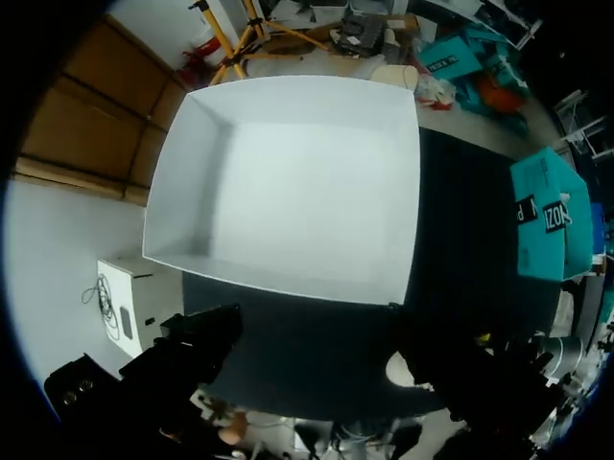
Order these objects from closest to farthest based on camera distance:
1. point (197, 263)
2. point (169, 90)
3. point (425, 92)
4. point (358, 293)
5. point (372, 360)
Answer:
1. point (358, 293)
2. point (197, 263)
3. point (372, 360)
4. point (169, 90)
5. point (425, 92)

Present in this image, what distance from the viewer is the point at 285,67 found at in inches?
46.79

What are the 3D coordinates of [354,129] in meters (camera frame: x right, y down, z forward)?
(0.081, -0.207, 0.352)

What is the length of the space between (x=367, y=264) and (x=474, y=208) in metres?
0.268

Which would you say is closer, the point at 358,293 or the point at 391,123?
the point at 358,293

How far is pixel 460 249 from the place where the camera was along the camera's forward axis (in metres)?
0.325

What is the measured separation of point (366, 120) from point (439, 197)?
20.2cm

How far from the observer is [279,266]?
1.164 feet

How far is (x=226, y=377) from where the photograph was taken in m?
0.355

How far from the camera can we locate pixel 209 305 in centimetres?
36.5

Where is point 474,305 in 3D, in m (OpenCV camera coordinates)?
(0.347, 0.149, 0.314)

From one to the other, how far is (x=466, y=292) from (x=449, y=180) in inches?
9.20

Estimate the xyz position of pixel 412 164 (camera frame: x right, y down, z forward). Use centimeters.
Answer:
(12.5, -9.1, 22.4)

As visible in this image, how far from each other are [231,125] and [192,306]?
407 mm

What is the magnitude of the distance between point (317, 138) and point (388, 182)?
0.517ft

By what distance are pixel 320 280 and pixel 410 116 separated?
0.282 meters

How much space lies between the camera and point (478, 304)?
0.312 m

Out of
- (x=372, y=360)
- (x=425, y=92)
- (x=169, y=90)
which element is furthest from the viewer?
(x=425, y=92)

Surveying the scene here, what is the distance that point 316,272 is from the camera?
348mm

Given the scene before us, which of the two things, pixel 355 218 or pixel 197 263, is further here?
pixel 355 218

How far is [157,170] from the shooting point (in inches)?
9.34

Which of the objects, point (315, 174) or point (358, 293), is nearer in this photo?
point (358, 293)

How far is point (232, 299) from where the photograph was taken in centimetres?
36.0
